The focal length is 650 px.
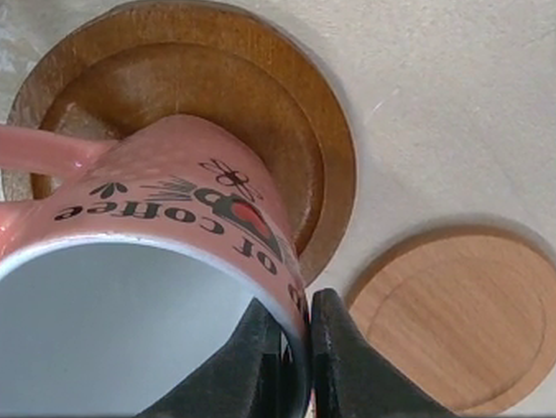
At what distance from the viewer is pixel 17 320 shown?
133 mm

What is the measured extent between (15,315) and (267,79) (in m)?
0.100

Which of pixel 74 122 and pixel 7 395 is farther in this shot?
pixel 74 122

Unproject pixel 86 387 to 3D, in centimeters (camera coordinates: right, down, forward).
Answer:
(-4.4, 4.1, 14.9)

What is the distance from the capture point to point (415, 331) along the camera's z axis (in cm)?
23.8

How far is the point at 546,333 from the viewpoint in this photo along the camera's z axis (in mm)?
242

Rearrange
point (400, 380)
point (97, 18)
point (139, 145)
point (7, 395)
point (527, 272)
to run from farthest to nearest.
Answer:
point (527, 272) → point (97, 18) → point (139, 145) → point (7, 395) → point (400, 380)

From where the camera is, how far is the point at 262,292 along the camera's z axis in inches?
4.60

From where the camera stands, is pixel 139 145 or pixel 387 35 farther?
pixel 387 35

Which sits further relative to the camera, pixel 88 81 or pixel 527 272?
pixel 527 272

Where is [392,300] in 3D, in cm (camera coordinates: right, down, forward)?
(4.1, 3.3, 23.2)

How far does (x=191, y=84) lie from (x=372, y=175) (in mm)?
67

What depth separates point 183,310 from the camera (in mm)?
171

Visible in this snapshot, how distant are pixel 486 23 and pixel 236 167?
0.321 feet

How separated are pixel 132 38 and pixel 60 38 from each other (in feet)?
0.082

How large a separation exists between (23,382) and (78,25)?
0.350ft

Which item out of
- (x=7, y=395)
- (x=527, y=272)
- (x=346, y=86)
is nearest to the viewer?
(x=7, y=395)

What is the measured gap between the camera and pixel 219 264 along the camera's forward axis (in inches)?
4.47

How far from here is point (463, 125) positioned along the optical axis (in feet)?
0.701

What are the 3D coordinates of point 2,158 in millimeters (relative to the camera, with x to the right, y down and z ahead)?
(-65, -12, 154)

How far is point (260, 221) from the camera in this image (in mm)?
137

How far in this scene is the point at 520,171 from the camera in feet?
0.727

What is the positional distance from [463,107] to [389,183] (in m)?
0.035
